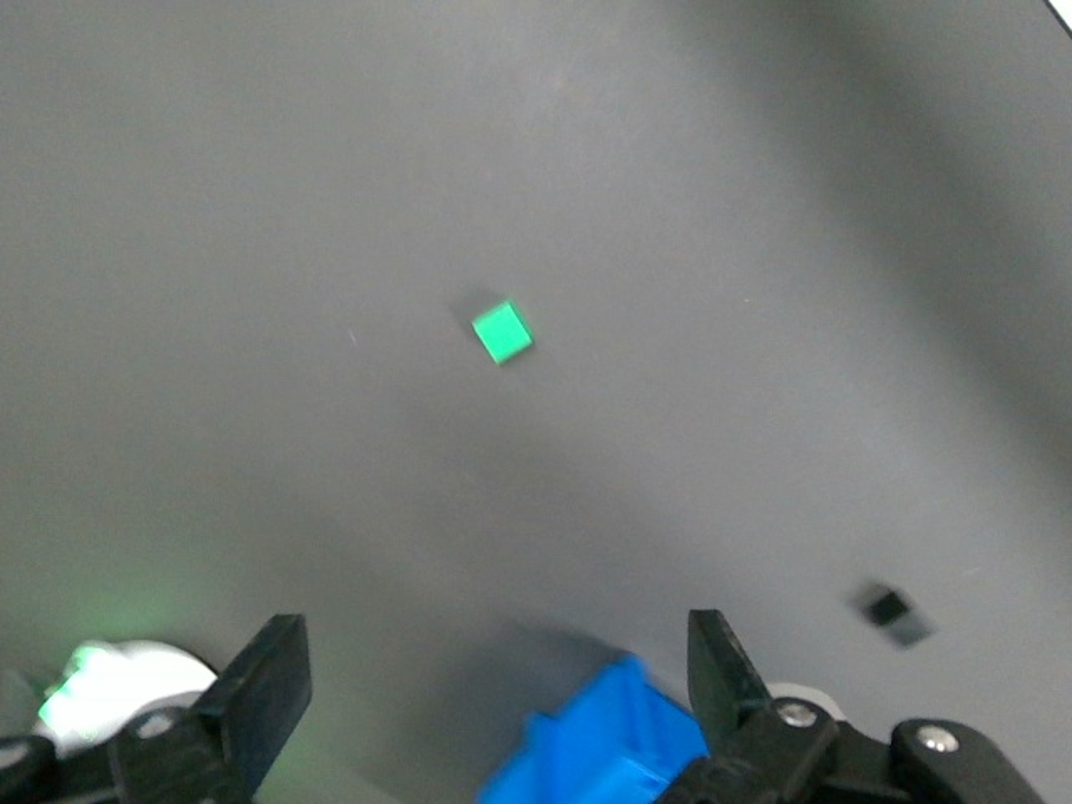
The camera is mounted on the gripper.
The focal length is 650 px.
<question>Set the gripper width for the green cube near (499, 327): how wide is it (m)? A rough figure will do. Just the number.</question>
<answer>0.04</answer>
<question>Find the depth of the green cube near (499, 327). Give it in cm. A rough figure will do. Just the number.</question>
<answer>55</answer>
